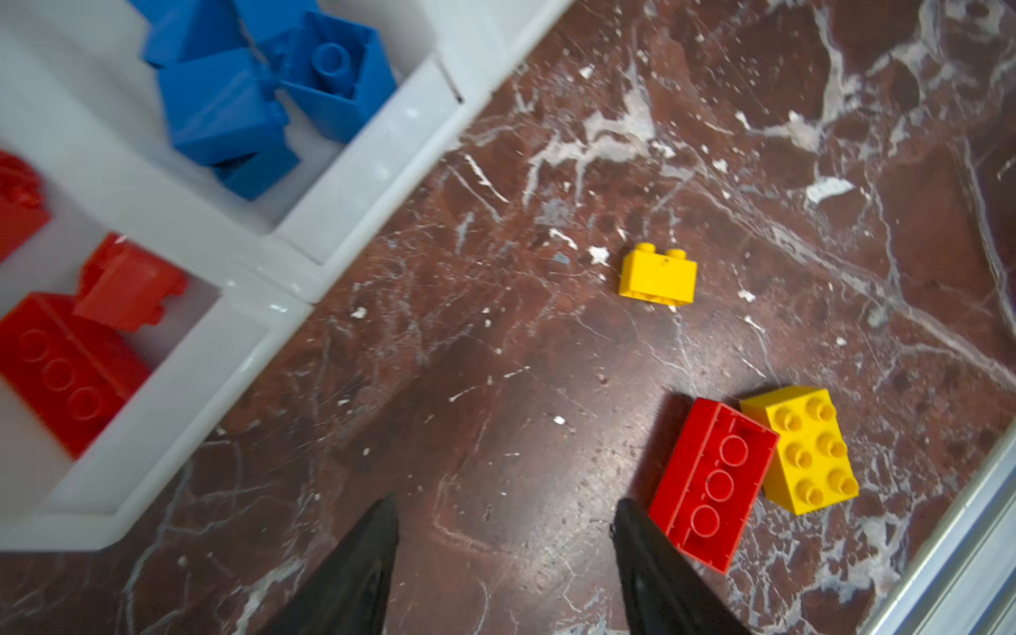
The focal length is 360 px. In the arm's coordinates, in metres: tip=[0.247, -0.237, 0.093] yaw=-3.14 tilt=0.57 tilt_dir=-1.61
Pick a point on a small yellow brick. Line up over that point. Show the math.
Small yellow brick: pixel (656, 275)
Where the gripper would land: (498, 443)
Error right in the image: about 0.076 m
Error up in the image: about 0.077 m
Image right, in the arm's axes = (cos(yaw), sin(yaw)) = (cos(-3.14), sin(-3.14)) = (-1.000, -0.002)
Image up, in the arm's axes = (-sin(yaw), cos(yaw)) = (0.002, -1.000)
Move = error right * image right + error up * image up = 0.076 * (-1.000, -0.002) + 0.077 * (0.002, -1.000) = (-0.076, -0.077) m
Goal = tip + move = (0.247, -0.237) + (-0.076, -0.077) = (0.171, -0.314) m
Distance to move = sqrt((-0.076)^2 + (-0.077)^2) = 0.108 m
Lined up already (within 0.02 m)? 0.108 >= 0.02, so no
